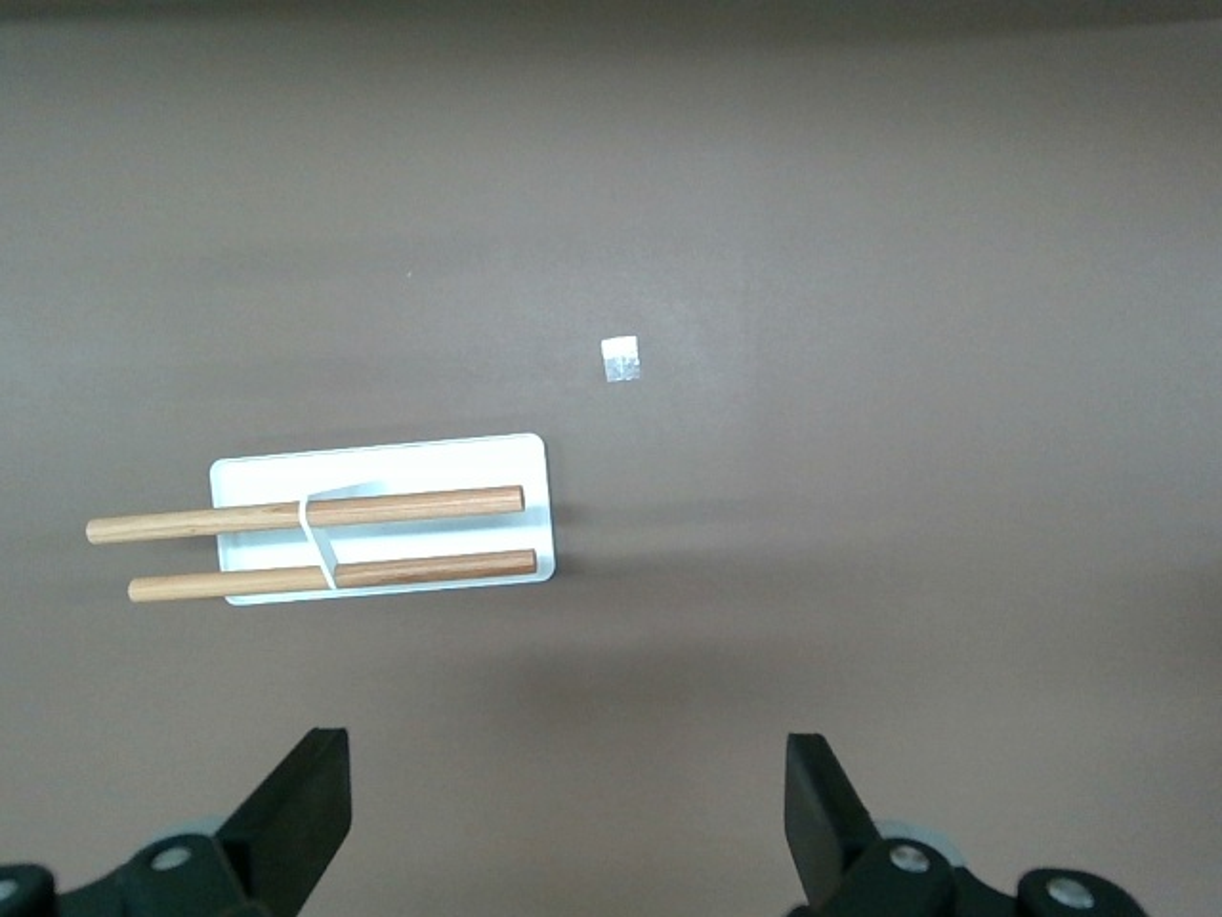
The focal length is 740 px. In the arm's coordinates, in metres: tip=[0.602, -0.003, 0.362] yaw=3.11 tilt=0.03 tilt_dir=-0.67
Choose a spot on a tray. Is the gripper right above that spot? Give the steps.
Tray: at (382, 459)
Spot straight below the gripper: (614, 515)
Error right in the image ≈ -0.164 m
Error up in the image ≈ 0.044 m
Image right, in the arm's axes = (cos(yaw), sin(yaw)) = (cos(3.11), sin(3.11)) = (-1.000, 0.032)
Image up, in the arm's axes = (-sin(yaw), cos(yaw)) = (-0.032, -1.000)
Move = error right × image right + error up × image up = -0.164 × (-1.000, 0.032) + 0.044 × (-0.032, -1.000) = (0.163, -0.049) m
Target = tip + move = (0.602, -0.003) + (0.163, -0.049) = (0.765, -0.052) m
Distance to move = √(0.163² + (-0.049)²) = 0.170 m
Lined up (within 0.02 m)? 0.170 ≥ 0.02, so no
